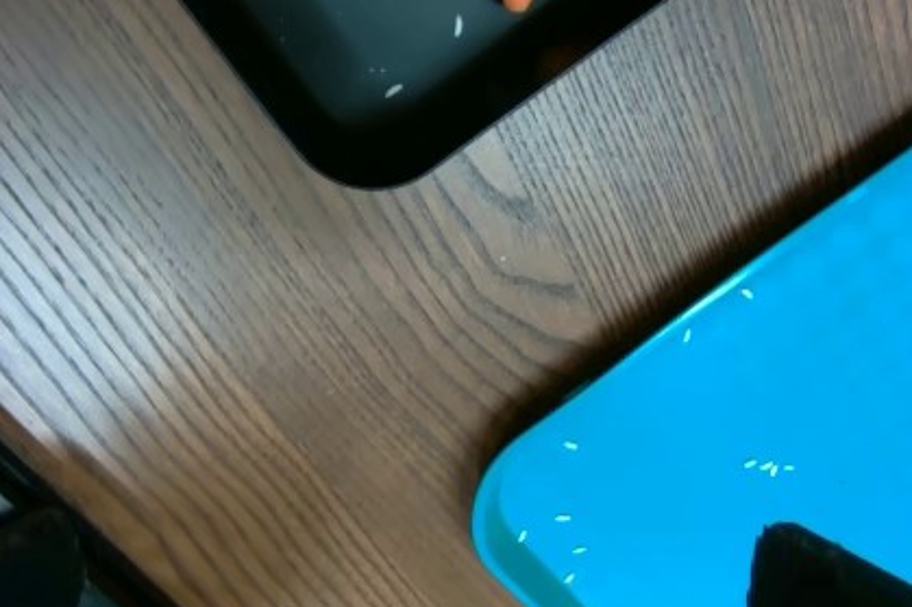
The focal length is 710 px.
- tool tip to the black tray at (331, 38) along axis: 6 inches
- the black tray at (331, 38) L-R distance from jaws: left by 1 inch
